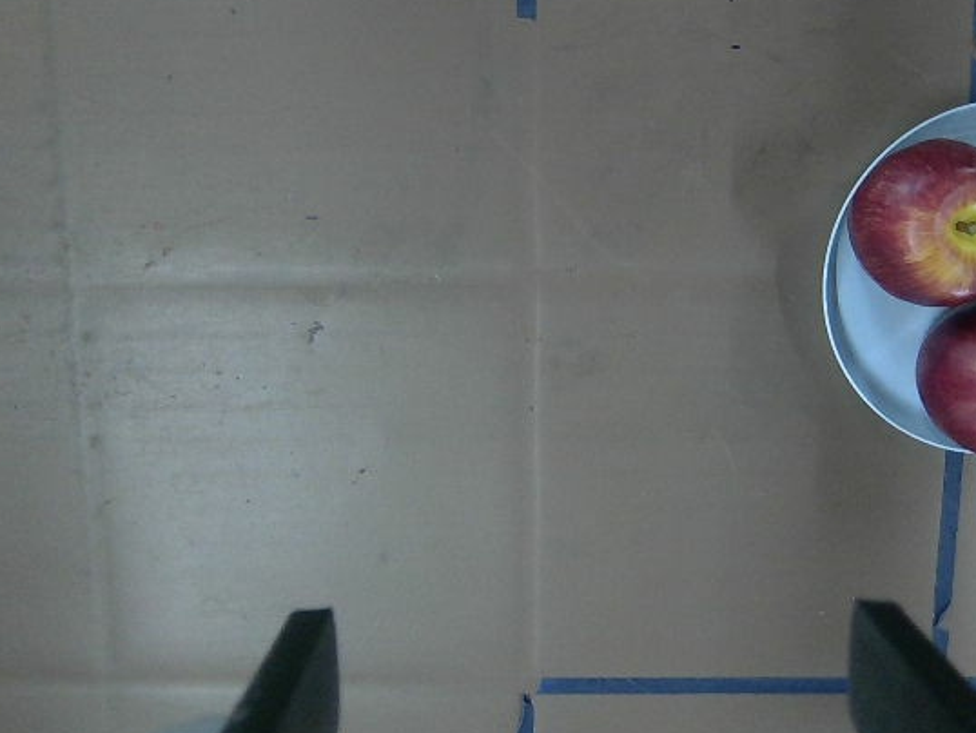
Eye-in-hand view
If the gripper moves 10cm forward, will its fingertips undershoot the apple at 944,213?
Yes.
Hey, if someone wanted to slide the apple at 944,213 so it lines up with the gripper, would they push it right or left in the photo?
Left.
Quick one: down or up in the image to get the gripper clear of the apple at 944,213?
Down.
